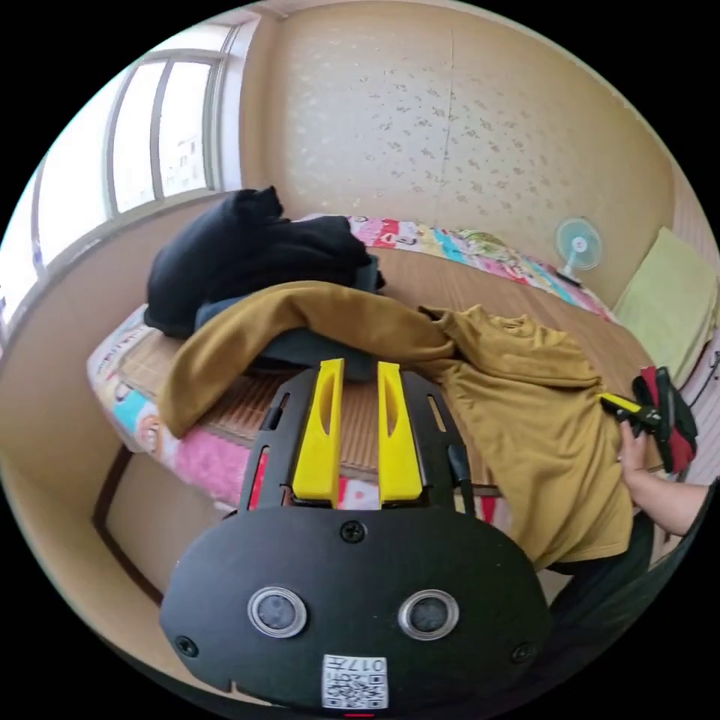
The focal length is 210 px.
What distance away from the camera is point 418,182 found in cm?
119.8

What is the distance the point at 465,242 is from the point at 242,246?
147.0cm

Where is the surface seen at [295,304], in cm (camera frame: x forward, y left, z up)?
(24.2, 8.3, 7.7)

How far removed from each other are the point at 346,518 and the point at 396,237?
49.98 inches

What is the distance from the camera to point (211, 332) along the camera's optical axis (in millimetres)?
239

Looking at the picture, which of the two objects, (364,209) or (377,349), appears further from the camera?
(364,209)

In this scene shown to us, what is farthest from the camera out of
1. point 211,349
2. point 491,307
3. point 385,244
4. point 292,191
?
point 292,191

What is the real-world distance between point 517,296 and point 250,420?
3.095ft

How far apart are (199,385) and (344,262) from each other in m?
0.28

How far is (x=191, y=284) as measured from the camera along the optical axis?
0.842 feet

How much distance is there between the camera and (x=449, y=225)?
1.37m

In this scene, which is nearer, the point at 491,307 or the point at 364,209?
the point at 491,307

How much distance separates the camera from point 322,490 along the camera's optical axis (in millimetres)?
62

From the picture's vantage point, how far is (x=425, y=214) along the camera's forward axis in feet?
4.49

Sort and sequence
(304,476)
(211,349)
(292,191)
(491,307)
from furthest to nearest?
(292,191), (491,307), (211,349), (304,476)

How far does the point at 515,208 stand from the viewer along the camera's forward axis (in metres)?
1.10

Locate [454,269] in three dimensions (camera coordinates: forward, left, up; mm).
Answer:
(764, -373, 404)

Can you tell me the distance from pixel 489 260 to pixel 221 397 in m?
1.37

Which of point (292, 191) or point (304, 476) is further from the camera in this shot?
point (292, 191)

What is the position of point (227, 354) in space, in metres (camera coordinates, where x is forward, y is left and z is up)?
(0.241, 0.177, 0.018)

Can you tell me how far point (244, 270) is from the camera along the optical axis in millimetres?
268

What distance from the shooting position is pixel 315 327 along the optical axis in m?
0.26

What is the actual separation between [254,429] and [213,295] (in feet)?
0.71
